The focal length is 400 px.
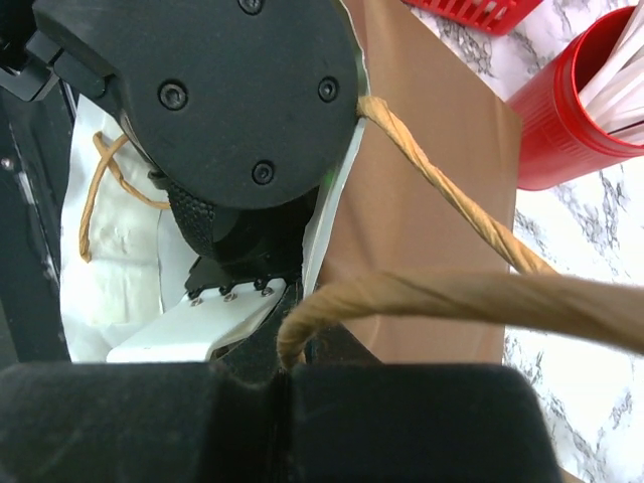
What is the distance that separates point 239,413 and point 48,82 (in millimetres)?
152

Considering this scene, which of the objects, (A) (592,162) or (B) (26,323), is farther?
(B) (26,323)

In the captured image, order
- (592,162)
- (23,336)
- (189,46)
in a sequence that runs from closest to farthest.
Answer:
1. (189,46)
2. (592,162)
3. (23,336)

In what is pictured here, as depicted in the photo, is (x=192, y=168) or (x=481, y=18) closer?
(x=192, y=168)

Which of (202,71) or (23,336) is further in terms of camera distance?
(23,336)

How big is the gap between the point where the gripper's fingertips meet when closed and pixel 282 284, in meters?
0.029

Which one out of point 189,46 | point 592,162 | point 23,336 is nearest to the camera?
point 189,46

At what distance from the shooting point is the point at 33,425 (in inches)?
1.21

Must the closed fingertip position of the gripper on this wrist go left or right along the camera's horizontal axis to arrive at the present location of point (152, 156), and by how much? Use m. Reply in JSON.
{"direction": "left", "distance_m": 0.033}

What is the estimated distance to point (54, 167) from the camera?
1.388 ft

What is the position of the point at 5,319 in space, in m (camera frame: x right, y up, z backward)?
(-0.335, -0.080, -0.410)

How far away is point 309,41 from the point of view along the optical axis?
0.311 feet

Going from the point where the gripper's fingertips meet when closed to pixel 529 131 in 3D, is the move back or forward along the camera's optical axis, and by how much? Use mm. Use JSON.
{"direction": "forward", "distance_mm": 193}

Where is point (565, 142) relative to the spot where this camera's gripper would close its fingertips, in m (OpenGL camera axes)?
(0.197, 0.100, -0.161)

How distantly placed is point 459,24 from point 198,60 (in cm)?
44.6

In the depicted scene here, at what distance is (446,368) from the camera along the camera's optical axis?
3.4cm

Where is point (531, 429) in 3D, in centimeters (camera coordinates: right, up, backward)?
(1.6, -1.4, -3.0)

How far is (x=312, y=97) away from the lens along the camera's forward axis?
10.0 centimetres

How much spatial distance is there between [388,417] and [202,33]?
0.085 metres

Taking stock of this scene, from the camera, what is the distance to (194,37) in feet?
0.275

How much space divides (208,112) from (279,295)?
97 millimetres

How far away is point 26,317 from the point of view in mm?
410

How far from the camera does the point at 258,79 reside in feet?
0.304

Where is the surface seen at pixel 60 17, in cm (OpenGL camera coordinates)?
(-4.9, 4.2, -7.3)

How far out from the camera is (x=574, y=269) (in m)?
0.422

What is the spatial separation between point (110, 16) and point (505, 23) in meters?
0.437
